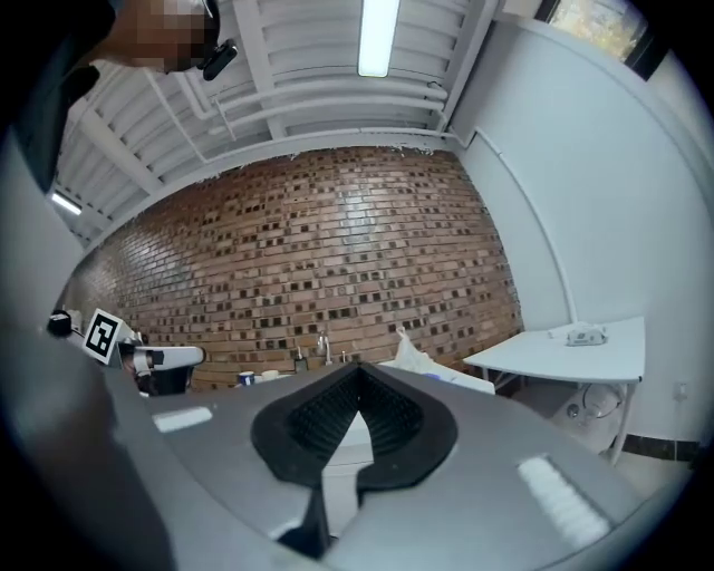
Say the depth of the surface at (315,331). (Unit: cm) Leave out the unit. 84.9
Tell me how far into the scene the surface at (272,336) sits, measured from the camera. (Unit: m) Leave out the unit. 0.824
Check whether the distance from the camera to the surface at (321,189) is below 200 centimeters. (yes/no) Yes.
